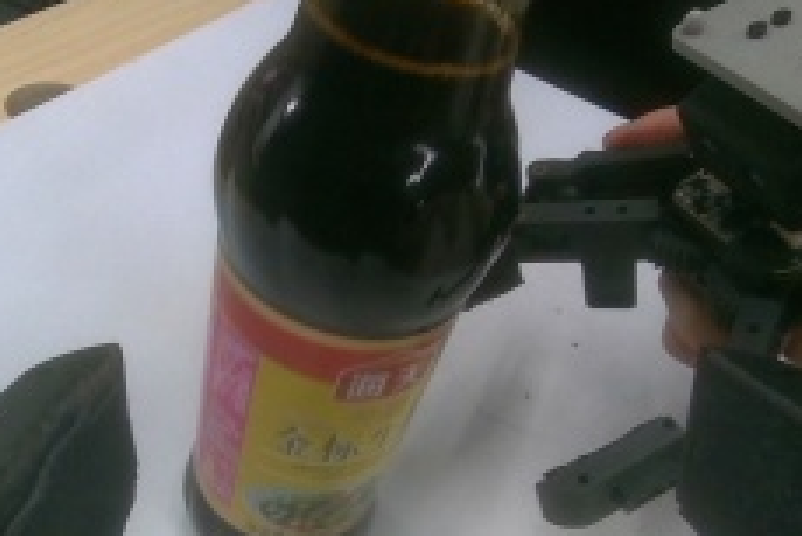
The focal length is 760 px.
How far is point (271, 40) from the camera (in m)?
0.50
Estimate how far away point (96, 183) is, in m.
0.38
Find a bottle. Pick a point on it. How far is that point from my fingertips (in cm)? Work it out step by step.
Where the fingertips would meet: at (401, 387), depth ~ 11.2 cm
Bottle: at (355, 257), depth ~ 14.5 cm
Ahead = object depth - fingertip depth = 14.5 - 11.2 = 3.3 cm
Right of the fingertips ~ -0.6 cm
Down from the fingertips ~ -2.3 cm
Straight-line distance = sqrt(ahead**2 + right**2 + down**2) = sqrt(3.3**2 + (-0.6)**2 + (-2.3)**2) = 4.1 cm
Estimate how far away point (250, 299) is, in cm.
16.3
